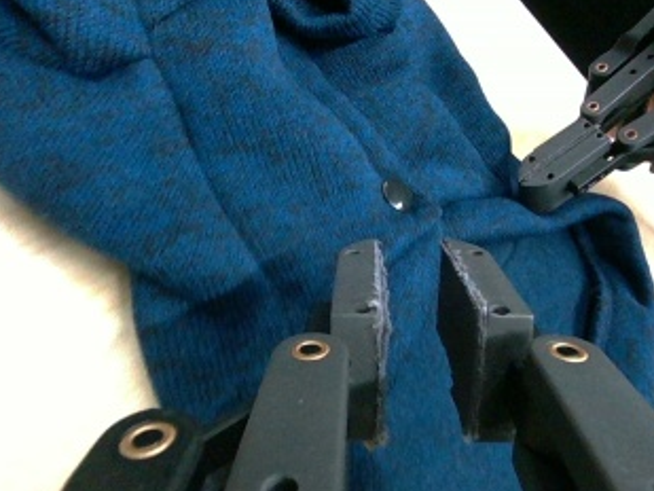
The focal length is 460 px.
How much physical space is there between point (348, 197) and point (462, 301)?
0.203ft

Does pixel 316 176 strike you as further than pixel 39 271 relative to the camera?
Yes

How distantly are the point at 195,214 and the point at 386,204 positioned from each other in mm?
57

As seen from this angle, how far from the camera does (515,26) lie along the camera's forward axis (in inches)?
13.59

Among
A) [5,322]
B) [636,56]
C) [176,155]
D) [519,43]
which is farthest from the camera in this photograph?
[519,43]

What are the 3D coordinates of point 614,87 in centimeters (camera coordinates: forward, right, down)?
(18.5, 12.3, -6.8)

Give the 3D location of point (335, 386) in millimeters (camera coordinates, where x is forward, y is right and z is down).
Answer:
(62, 1, 19)

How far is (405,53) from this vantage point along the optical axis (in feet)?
0.62

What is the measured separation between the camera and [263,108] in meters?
0.14

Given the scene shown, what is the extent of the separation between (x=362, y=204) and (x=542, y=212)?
0.11 meters

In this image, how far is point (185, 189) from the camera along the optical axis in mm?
127

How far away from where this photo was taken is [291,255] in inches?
4.61

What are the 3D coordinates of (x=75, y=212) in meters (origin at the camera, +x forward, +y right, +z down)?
(0.118, -0.061, -0.008)

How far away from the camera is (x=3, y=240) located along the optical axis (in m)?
0.11

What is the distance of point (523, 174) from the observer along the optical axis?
0.620 ft

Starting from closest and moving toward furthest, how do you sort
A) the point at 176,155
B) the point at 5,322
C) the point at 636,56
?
the point at 5,322 < the point at 176,155 < the point at 636,56

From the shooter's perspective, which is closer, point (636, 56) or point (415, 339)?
point (415, 339)

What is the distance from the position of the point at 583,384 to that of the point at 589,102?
17.0cm

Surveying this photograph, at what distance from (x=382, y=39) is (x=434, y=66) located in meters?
0.03

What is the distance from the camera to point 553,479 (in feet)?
0.20

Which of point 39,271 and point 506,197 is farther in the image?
point 506,197

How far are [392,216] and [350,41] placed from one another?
3.25 inches

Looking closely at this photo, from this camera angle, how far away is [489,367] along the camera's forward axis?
0.07 meters
